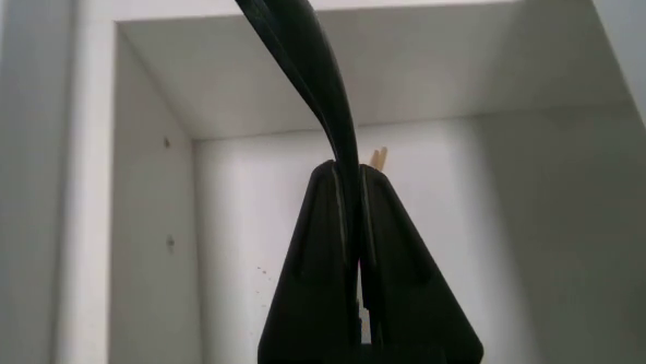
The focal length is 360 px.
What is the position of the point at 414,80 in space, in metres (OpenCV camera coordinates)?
(0.062, -0.070, 0.244)

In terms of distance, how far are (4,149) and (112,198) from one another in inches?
1.53

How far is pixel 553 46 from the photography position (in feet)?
0.751

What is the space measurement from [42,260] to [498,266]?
0.290 meters

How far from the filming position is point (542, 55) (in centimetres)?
23.7

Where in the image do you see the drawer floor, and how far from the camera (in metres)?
(498,230), 0.293 metres

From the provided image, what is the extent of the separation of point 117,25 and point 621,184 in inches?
15.45

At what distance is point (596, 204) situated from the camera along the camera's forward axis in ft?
0.998

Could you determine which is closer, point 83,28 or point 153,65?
point 83,28

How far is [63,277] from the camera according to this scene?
0.418ft

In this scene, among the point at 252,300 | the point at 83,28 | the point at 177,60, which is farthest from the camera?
the point at 252,300

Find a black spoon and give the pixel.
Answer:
(301, 55)

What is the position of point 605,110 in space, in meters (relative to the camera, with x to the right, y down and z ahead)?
(0.263, -0.066, 0.332)

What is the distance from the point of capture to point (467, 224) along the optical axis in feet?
0.959

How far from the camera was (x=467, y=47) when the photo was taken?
217 mm

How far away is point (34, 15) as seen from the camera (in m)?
0.134

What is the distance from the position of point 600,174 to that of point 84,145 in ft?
1.248

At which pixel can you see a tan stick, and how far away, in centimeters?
[381, 157], 29.9 centimeters

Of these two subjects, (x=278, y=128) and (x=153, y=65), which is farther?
(x=278, y=128)

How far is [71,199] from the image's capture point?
136mm
